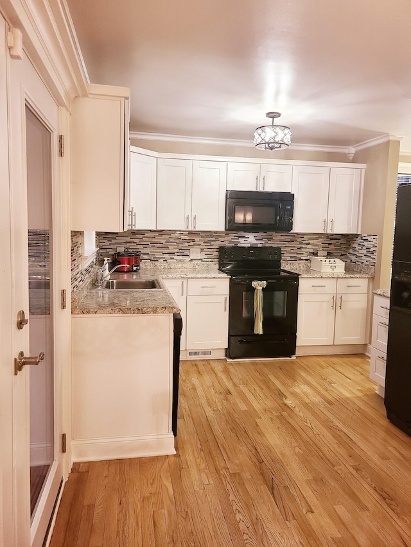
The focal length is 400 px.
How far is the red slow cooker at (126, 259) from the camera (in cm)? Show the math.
Endpoints: (112, 261), (140, 261)
True size: about 30.4 cm
Size in the image = 140 - 112 = 28 px
Depth = focal length * true size / size in the image = 400 * 30.4 / 28 = 434.3 cm
